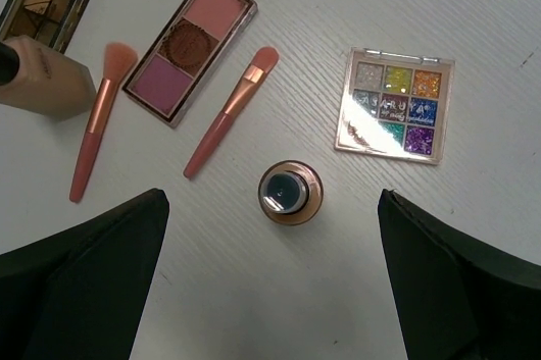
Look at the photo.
- How much jaw opening does the multicolour palette require in centimetres?
= 6.9
- So how far away from us is the multicolour palette in this picture in centimetres?
= 27.1
